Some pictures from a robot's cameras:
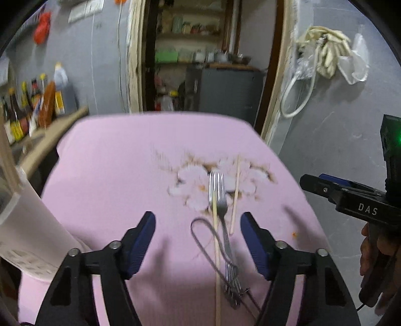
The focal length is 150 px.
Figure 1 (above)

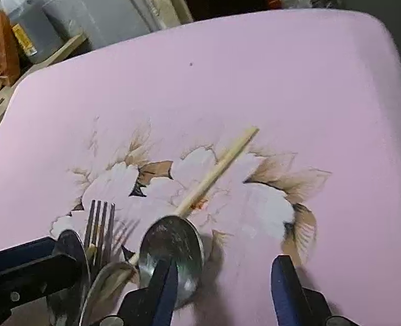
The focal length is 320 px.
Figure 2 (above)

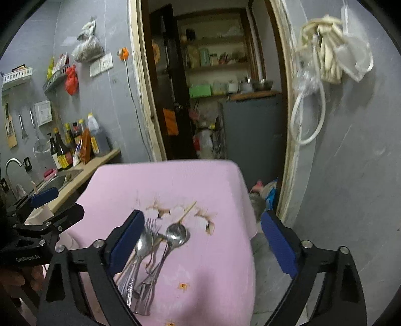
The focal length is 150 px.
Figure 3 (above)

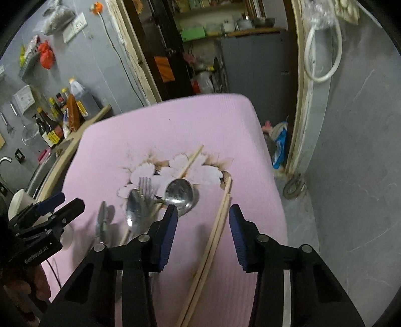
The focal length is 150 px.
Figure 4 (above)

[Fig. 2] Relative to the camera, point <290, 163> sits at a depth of 16.9 centimetres.
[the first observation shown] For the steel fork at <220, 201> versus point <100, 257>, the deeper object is the steel fork at <220, 201>.
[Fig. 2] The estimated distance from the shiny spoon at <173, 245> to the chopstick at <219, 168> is 6.5 centimetres.
